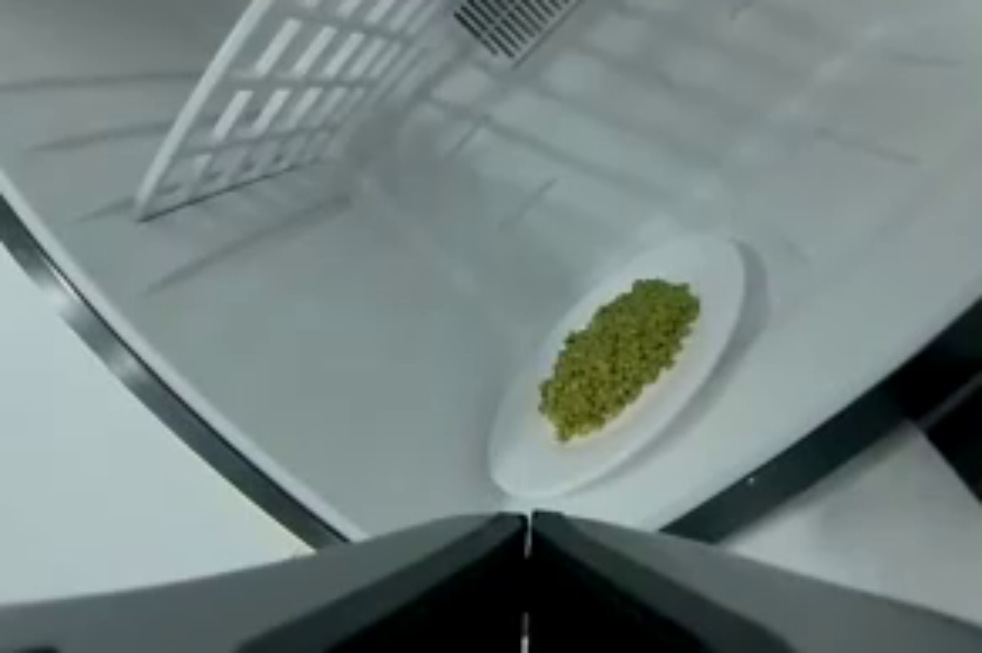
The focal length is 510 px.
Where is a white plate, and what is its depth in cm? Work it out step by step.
Position in the image: (533, 466)
Edges: (509, 491), (731, 243)
Size in pixels = √((731 − 509)² + (491 − 243)²) = 333 px
Real size ≈ 14.4 cm
Distance = focal length × real size ÷ size in pixels = 510 × 14.4 ÷ 333 = 22.1 cm
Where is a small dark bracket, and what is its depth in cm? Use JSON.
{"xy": [953, 398], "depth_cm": 13.3}
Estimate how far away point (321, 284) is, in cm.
24.8
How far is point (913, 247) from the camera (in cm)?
15.0
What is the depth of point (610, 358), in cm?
22.0
